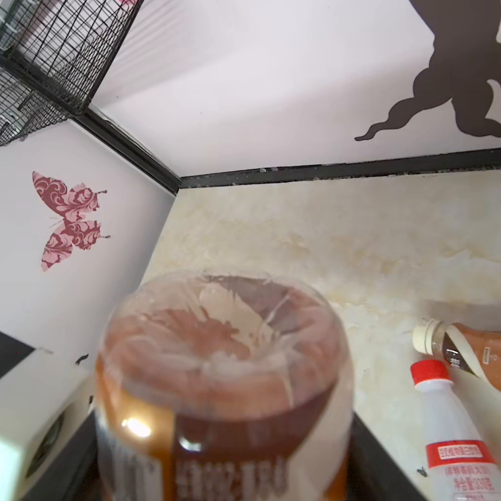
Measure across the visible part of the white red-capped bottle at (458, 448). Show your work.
Actual size ≈ 4.5 cm
Edge pixels: (427, 465), (480, 437)
Size in the image = sqrt((480 - 427)^2 + (465 - 437)^2) = 60 px
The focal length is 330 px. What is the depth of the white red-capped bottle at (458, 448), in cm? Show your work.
Depth = focal length * actual size / size in the image = 330 * 4.5 / 60 = 24.8 cm
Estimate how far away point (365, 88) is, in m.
0.396
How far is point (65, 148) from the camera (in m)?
0.647
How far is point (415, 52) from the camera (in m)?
0.338
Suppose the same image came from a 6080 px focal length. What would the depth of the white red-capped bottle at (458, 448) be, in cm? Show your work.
Depth = focal length * actual size / size in the image = 6080 * 4.5 / 60 = 456.0 cm
